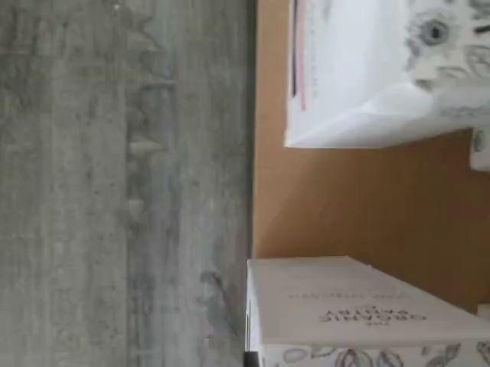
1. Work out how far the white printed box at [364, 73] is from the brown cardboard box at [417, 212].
17.8 centimetres
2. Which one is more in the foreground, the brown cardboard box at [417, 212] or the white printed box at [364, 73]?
the white printed box
